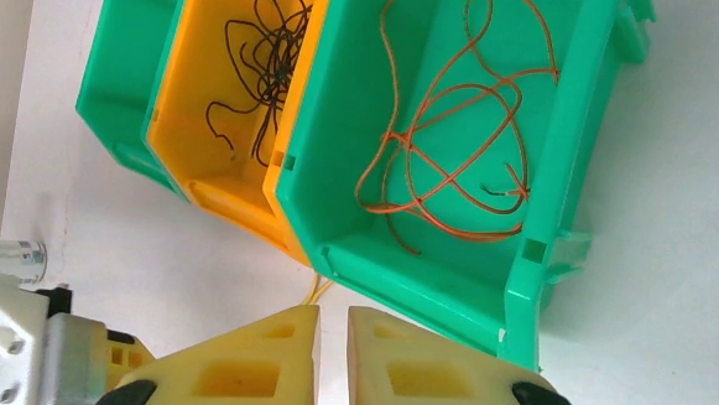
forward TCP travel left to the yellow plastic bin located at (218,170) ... 9.0 in
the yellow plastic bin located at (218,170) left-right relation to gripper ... left
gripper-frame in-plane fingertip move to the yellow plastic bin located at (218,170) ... 3.1 in left / 3.5 in down
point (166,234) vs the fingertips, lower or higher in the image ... higher
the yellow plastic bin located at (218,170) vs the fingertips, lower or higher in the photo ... higher
